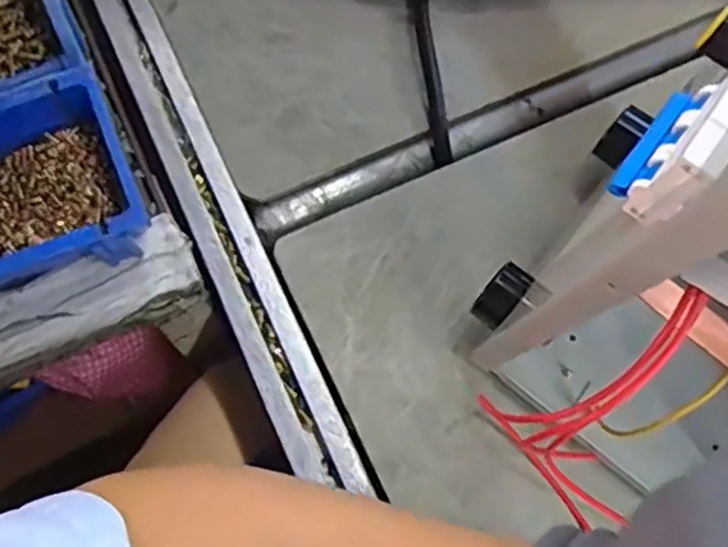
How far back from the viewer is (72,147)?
42.4cm

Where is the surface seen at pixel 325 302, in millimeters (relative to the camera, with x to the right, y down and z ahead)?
(-26, 19, 479)

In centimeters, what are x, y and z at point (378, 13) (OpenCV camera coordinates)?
(1.1, -19.1, 52.4)

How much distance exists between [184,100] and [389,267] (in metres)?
0.188

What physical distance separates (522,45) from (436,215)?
0.502 feet

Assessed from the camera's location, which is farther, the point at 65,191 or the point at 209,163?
the point at 209,163

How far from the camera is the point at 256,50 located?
501mm

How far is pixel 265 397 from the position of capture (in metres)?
0.456

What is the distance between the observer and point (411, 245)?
1.613 feet

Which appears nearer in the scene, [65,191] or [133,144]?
[65,191]

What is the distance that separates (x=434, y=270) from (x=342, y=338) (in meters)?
0.076

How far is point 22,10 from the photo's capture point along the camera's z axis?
1.511ft

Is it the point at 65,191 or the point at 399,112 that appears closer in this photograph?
the point at 65,191

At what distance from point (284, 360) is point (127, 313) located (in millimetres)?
105

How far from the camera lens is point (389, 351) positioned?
477mm

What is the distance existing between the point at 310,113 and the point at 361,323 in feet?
0.500

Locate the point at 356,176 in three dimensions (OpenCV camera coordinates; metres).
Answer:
(-0.006, -0.070, 0.515)

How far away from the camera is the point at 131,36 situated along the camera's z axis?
1.704 ft

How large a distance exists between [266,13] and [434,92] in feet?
0.437

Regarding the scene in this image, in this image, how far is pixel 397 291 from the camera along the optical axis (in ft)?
1.591

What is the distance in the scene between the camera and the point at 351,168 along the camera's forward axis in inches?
20.17
